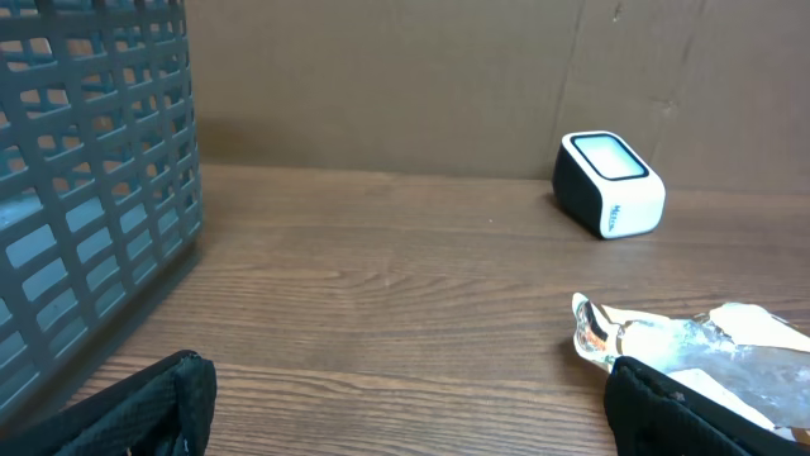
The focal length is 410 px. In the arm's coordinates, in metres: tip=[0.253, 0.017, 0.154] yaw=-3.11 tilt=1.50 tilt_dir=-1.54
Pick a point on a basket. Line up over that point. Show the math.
Basket: pixel (103, 215)
Going straight down, the gripper lands: below the picture
Offset right in the picture: about -0.194 m
Offset up in the picture: about 0.164 m
Picture right, in the arm's axes = (cos(yaw), sin(yaw)) = (cos(-3.11), sin(-3.11)) = (-1.000, -0.032)
Picture up, in the arm's axes = (-sin(yaw), cos(yaw)) = (0.032, -1.000)
Move = offset right * picture right + offset up * picture up = -0.194 * (-1.000, -0.032) + 0.164 * (0.032, -1.000) = (0.199, -0.158) m
New position = tip + move = (0.253, 0.017) + (0.199, -0.158) = (0.452, -0.141) m
Length of the move = sqrt(0.199^2 + (-0.158)^2) = 0.254 m
Already lined up (within 0.02 m)? 0.254 >= 0.02, so no
